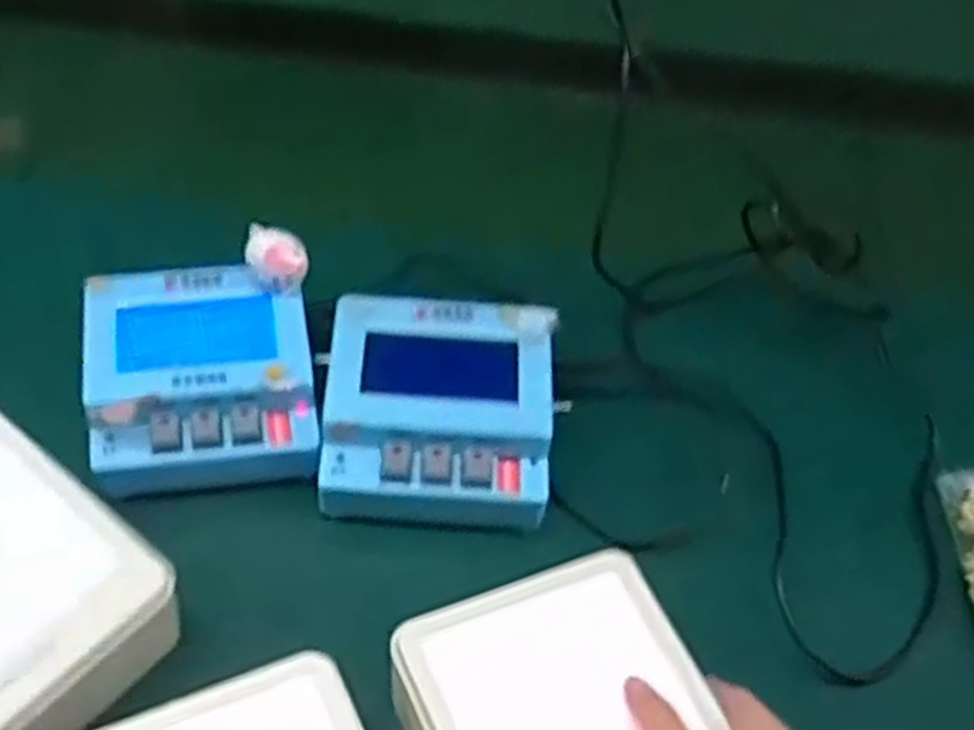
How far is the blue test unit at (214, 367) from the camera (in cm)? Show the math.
Edge pixels: (81, 384), (315, 385)
True size ≈ 10.9 cm
Size in the image = sqrt((315 - 81)^2 + (385 - 384)^2) = 234 px
Focal length ≈ 1050 px
Distance from the camera = focal length * true size / size in the image = 1050 * 10.9 / 234 = 48.9 cm
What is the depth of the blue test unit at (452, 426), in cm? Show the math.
Edge pixels: (322, 412), (555, 412)
True size ≈ 10.7 cm
Size in the image = 555 - 322 = 233 px
Distance from the camera = focal length * true size / size in the image = 1050 * 10.7 / 233 = 48.2 cm
